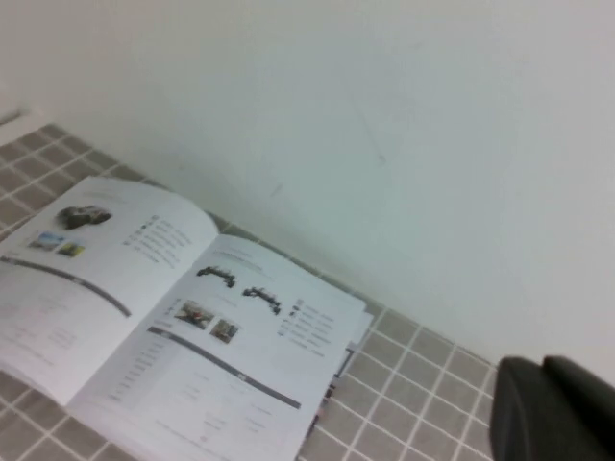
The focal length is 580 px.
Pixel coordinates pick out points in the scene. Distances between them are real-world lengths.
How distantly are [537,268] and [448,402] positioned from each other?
0.583 feet

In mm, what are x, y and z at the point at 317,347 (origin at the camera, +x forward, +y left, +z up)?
(642, -13, -115)

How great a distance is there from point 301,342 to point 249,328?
0.059 m

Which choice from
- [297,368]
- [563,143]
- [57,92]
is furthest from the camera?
[57,92]

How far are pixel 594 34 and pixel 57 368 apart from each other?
52.4 centimetres

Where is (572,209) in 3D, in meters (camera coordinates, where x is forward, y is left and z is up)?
(0.521, -0.236, 0.030)

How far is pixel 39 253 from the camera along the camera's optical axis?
0.626 meters

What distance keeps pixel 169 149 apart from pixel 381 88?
320mm

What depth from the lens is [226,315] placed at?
63.8 centimetres

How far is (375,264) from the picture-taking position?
0.691 m

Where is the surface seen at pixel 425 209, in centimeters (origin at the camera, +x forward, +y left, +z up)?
(60.2, -12.3, 3.5)

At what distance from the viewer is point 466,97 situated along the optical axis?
500mm

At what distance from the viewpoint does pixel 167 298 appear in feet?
2.095

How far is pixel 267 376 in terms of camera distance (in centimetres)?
60.0

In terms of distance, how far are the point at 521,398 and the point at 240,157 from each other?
61.8 cm

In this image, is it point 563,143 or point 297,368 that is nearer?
point 563,143

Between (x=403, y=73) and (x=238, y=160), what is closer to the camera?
(x=403, y=73)

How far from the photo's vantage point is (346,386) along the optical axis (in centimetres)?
62.6

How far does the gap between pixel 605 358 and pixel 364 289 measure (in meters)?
0.272

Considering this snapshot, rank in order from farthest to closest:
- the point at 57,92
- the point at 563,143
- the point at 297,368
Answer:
1. the point at 57,92
2. the point at 297,368
3. the point at 563,143

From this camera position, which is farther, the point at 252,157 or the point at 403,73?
the point at 252,157

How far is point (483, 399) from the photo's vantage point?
0.656 meters

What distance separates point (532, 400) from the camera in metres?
0.096
